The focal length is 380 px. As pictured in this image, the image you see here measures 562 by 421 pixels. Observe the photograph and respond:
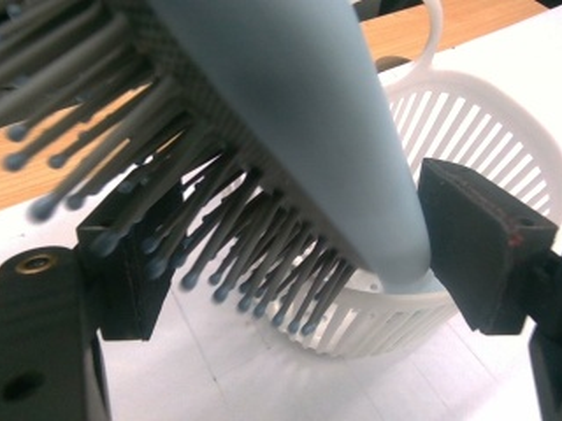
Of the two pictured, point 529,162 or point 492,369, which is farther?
point 492,369

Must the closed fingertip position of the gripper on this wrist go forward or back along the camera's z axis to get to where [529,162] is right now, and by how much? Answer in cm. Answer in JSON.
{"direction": "forward", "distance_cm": 6.5}

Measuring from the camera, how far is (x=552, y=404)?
6.7cm

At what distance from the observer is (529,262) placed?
0.077 metres

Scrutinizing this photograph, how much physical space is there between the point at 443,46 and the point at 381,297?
344 mm

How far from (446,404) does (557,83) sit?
0.316 m

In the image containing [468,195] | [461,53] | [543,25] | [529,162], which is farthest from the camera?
[543,25]

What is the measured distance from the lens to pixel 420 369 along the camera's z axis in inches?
7.67

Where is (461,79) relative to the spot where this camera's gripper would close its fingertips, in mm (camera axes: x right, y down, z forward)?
(81, -58, 72)

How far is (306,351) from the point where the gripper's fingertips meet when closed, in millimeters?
118

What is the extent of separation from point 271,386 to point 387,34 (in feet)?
1.172

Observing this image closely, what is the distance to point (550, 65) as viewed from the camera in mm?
360

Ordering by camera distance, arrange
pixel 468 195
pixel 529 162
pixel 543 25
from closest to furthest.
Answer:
pixel 468 195 < pixel 529 162 < pixel 543 25

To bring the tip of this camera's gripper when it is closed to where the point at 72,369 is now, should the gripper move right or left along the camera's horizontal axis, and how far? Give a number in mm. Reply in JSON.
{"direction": "left", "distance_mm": 33}

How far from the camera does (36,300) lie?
62 mm

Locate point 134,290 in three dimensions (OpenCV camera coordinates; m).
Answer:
(-0.030, 0.016, 0.078)

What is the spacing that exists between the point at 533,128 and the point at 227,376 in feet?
0.599

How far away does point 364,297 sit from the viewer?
12.0 centimetres

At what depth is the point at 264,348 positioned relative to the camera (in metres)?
0.195

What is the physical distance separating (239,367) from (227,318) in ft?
0.086

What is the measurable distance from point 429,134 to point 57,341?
19.7 cm

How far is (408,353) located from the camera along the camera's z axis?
0.199 metres

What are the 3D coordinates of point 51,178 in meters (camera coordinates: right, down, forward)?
(-0.162, -0.023, 0.269)

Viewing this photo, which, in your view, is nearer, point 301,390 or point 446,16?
point 301,390

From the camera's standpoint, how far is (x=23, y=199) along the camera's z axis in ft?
0.844

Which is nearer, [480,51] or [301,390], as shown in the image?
[301,390]

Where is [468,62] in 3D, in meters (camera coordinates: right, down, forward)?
(0.176, -0.140, 0.357)
